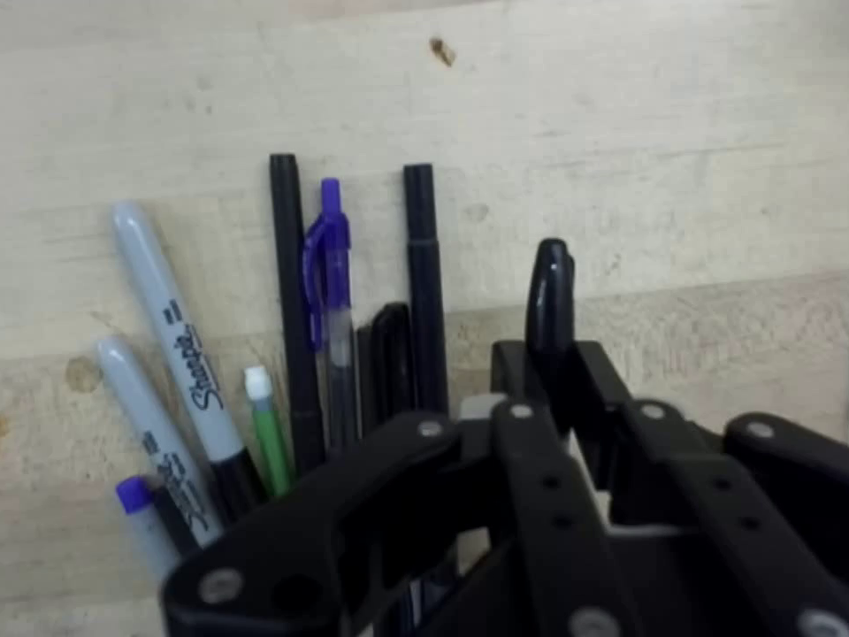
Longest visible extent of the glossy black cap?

I'd put the glossy black cap at 1.3 in.

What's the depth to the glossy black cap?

6.1 in from the camera.

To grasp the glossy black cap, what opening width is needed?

About 0.4 in across.

